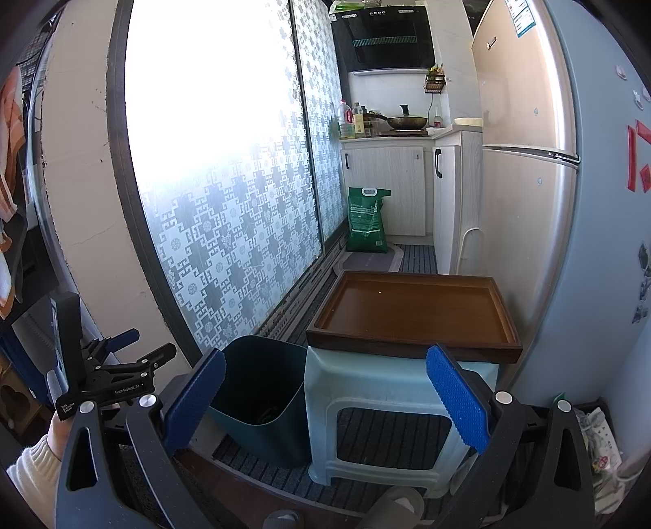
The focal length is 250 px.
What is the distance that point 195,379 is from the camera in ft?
0.265

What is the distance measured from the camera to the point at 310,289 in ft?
3.848

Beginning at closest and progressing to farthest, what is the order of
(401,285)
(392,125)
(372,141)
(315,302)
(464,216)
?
(401,285), (464,216), (315,302), (372,141), (392,125)

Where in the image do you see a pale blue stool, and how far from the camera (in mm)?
[387, 407], 278 mm

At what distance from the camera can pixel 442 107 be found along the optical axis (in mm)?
1383

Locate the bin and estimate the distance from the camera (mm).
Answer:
(260,394), 641 mm

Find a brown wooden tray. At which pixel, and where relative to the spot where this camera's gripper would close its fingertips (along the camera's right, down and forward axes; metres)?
(414, 318), offset (0.125, 0.024, 0.202)

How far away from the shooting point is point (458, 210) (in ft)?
2.110

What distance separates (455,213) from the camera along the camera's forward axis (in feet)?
2.156

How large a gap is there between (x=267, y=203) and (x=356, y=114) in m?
1.048

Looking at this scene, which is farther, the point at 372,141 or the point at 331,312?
the point at 372,141

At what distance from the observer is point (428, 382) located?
0.250 m

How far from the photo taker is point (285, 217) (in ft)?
3.105

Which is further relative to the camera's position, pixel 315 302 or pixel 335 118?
pixel 335 118

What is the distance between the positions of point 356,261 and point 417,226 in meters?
0.488

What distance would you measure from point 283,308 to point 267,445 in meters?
0.598

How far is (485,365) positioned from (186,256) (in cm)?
60.5

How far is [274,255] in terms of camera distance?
2.929ft

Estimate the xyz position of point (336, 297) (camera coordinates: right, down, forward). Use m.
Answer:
(0.018, 0.036, 0.399)

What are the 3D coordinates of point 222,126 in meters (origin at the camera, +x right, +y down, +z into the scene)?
(-0.284, -0.411, 0.565)
